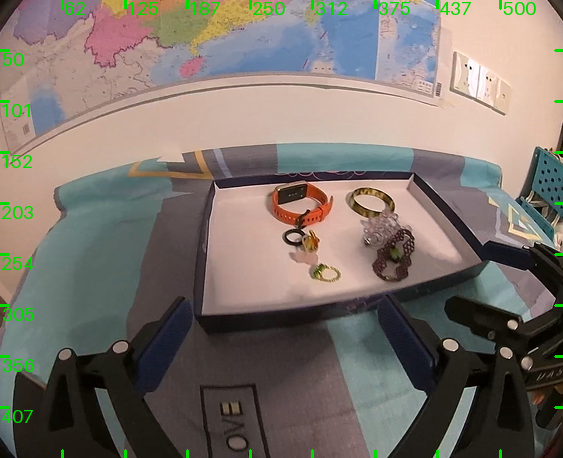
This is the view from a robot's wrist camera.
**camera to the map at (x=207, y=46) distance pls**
0.231 metres.

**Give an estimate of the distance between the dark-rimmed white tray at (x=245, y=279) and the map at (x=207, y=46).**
0.305 metres.

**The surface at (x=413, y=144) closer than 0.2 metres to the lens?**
No.

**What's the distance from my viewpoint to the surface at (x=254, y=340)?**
0.159 metres.

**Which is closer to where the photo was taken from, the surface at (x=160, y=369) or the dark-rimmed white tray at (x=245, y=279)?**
The surface at (x=160, y=369).

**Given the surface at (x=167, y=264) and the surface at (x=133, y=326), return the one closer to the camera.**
The surface at (x=133, y=326).

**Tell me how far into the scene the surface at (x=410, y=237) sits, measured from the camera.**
0.222 metres.

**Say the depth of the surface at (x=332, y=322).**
0.171 metres.

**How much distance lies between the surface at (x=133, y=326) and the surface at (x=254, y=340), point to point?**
0.107 metres.

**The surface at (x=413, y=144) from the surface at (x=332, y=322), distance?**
0.372 metres.

